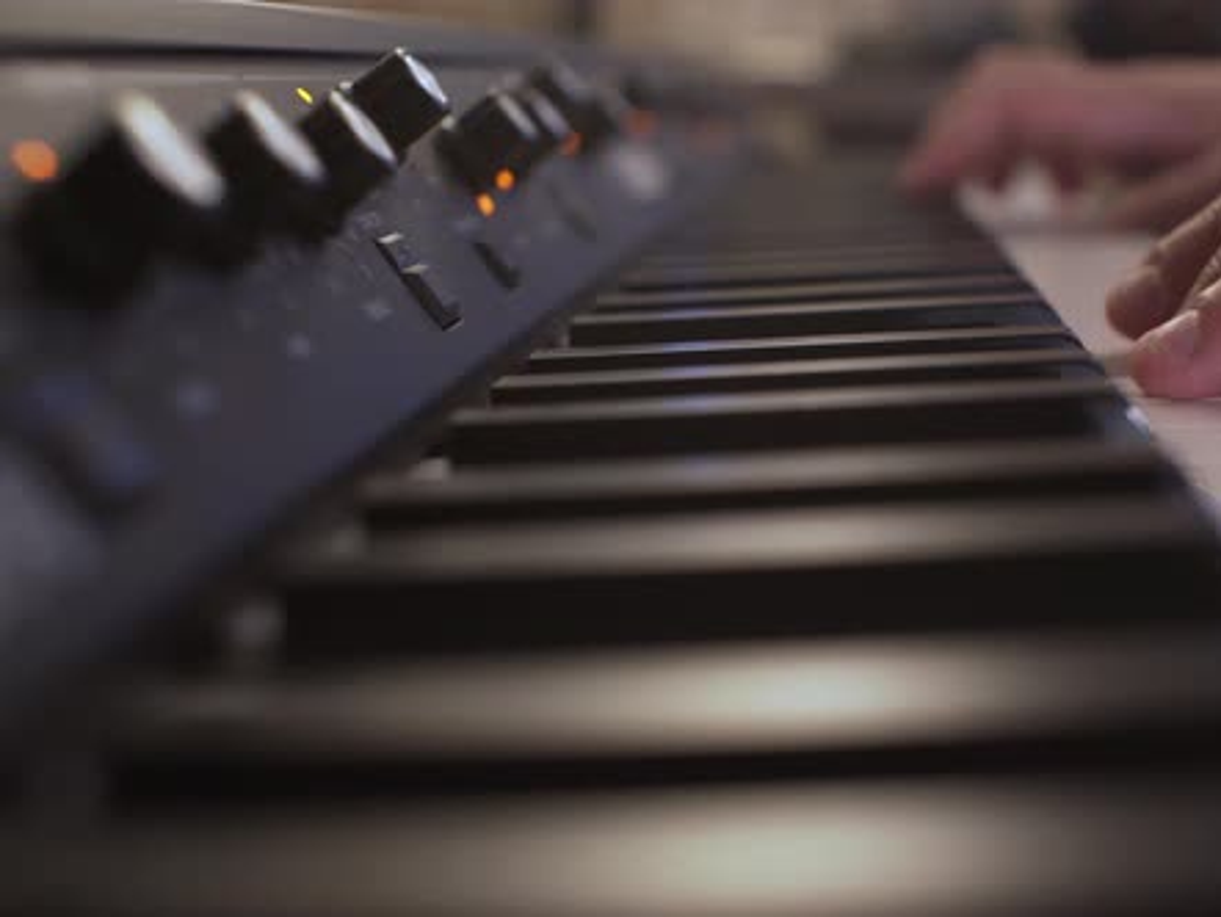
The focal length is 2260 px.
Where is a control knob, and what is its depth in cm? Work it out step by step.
Location: (122, 203)
Endpoints: (40, 272), (197, 145)
Apparent size = √((197 - 40)² + (272 - 145)²) = 202 px
Physical size ≈ 1.7 cm
Distance from the camera = focal length × physical size / apparent size = 2260 × 1.7 / 202 = 19.0 cm
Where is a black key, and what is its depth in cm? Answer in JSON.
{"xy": [727, 736], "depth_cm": 17.1}
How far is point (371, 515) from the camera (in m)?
0.214
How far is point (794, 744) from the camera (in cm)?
16.9
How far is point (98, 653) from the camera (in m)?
0.181
